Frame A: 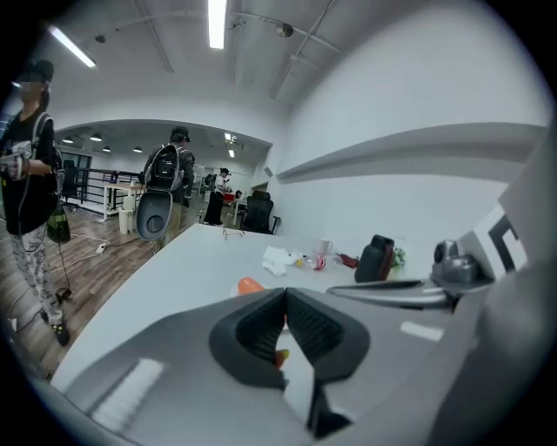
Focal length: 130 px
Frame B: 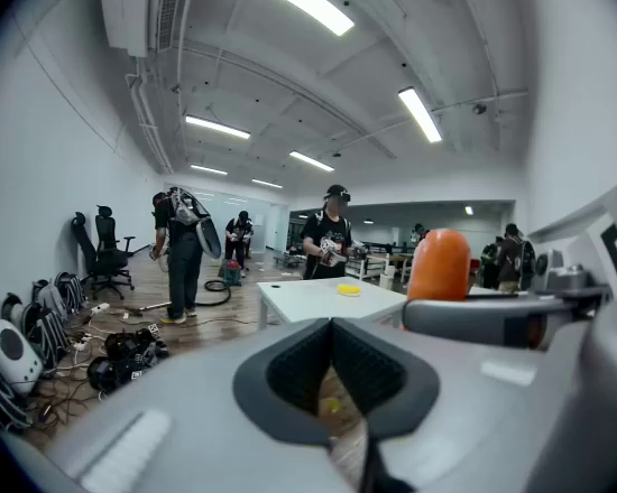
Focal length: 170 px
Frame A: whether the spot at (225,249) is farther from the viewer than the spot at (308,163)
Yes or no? no
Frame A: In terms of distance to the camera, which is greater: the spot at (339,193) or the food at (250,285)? the spot at (339,193)
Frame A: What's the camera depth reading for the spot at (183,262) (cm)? 36.0 centimeters
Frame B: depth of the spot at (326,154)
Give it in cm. 406.1 centimeters
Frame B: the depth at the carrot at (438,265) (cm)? 10.6 centimeters
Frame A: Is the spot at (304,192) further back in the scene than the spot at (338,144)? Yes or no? yes
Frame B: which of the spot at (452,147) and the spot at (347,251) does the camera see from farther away the spot at (452,147)
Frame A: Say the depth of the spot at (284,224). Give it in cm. 200.9 centimeters
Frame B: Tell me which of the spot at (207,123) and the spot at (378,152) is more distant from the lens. the spot at (378,152)
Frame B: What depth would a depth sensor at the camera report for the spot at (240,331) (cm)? 171.1 centimeters
